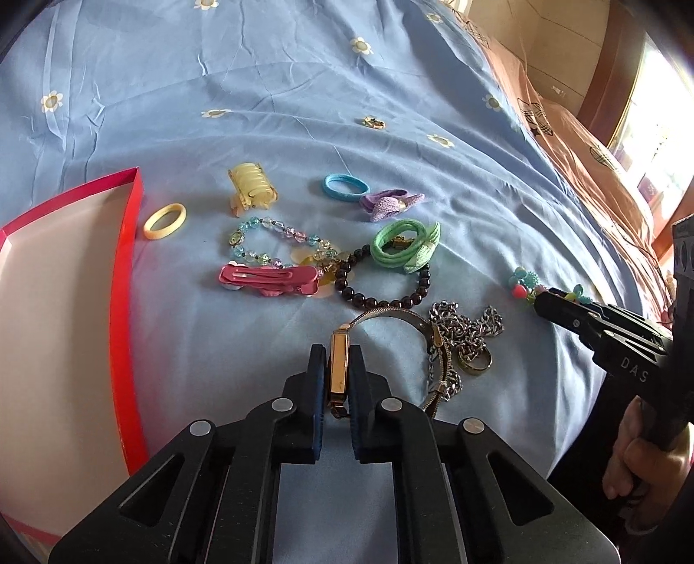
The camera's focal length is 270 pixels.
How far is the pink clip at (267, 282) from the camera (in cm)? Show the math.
Physical span ≈ 1.8 cm
Edges: (267, 296), (269, 266)
Apparent span = √((269 - 267)² + (296 - 266)²) = 30 px
Distance from the camera = focal length × physical span / apparent span = 270 × 1.8 / 30 = 16.2 cm
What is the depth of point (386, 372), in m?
0.129
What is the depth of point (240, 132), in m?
0.264
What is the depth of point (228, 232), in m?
0.180
